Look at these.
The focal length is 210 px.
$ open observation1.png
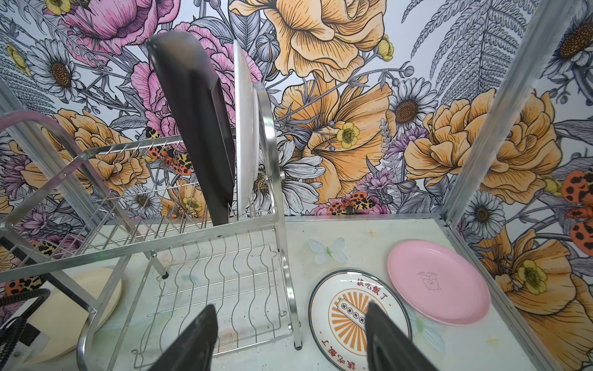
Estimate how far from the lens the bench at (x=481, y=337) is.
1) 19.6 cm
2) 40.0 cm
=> 2)
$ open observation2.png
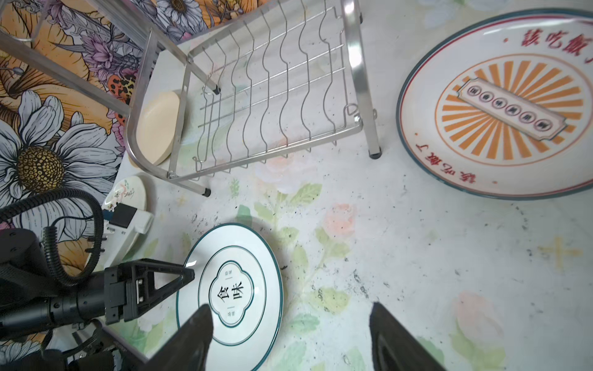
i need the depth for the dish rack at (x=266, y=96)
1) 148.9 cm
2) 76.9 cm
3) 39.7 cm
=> 3)
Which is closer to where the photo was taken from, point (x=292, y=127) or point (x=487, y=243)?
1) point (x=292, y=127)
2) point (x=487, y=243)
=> 2)
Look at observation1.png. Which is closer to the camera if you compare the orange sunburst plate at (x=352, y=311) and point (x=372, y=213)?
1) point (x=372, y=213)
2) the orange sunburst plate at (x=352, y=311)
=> 2)
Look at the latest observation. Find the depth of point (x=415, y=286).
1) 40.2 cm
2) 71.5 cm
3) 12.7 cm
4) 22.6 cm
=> 4)
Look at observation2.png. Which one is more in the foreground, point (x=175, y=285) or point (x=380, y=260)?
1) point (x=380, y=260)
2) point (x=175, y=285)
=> 1)
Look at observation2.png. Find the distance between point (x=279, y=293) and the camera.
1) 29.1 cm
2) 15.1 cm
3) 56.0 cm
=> 1)
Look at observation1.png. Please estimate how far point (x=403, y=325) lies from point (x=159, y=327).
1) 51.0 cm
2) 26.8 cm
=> 1)
